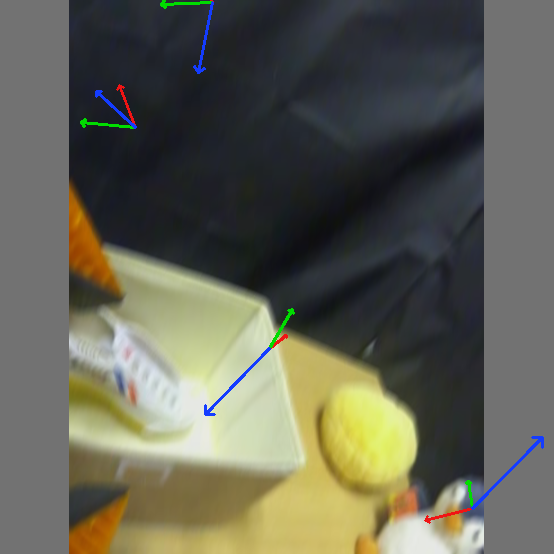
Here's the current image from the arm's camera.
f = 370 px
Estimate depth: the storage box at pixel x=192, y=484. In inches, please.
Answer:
8.5 in
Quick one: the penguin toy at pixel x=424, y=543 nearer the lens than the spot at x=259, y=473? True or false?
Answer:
False
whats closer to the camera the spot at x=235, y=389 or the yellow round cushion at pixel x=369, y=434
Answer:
The spot at x=235, y=389
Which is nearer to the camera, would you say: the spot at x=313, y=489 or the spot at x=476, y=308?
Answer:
The spot at x=313, y=489
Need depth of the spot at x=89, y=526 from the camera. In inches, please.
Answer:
3.4 in
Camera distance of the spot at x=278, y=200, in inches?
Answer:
35.6 in
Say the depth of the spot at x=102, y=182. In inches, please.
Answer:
30.8 in
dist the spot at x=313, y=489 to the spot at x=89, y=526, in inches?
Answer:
16.7 in
